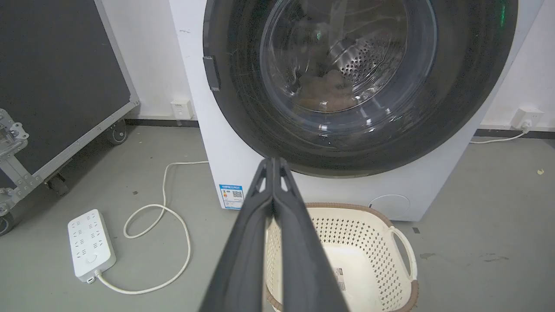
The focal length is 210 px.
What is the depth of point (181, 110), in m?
1.106
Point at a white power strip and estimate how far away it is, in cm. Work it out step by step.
Position in the image: (93, 255)
Endpoints: (71, 252), (110, 240)
Size in pixels = √((110 - 71)² + (252 - 240)²) = 41 px
Physical size ≈ 11.0 cm
Depth = focal length × physical size / size in pixels = 210 × 11.0 / 41 = 56.3 cm
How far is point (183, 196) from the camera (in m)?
0.773
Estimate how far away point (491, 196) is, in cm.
71.8
